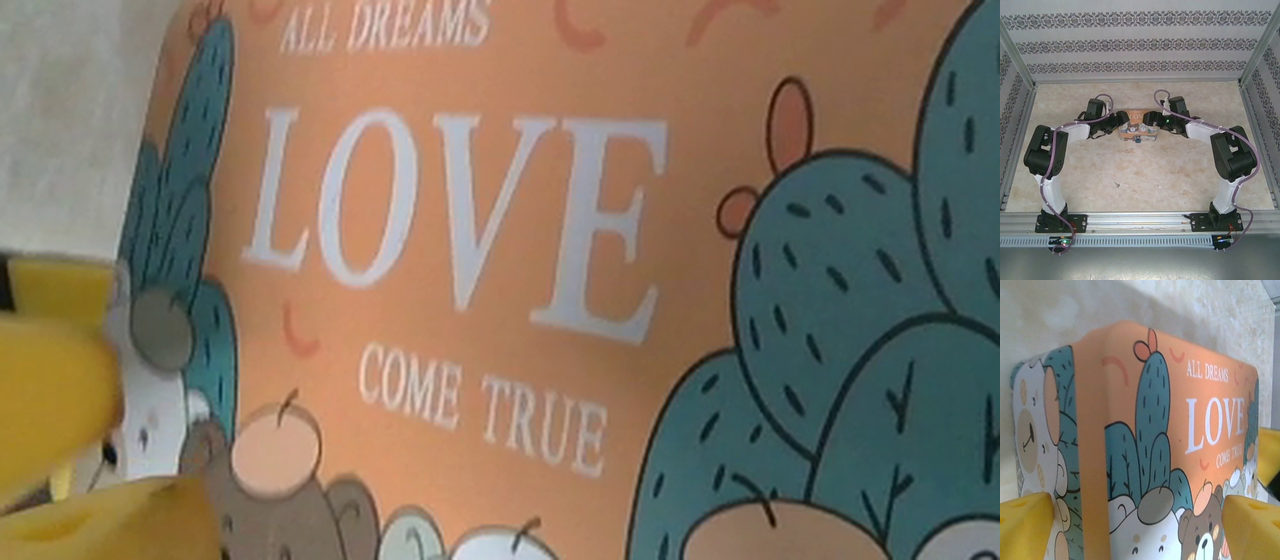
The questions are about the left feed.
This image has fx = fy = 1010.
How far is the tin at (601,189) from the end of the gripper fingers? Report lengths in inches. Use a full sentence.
The distance from the fingertips to the tin at (601,189) is 1.5 inches.
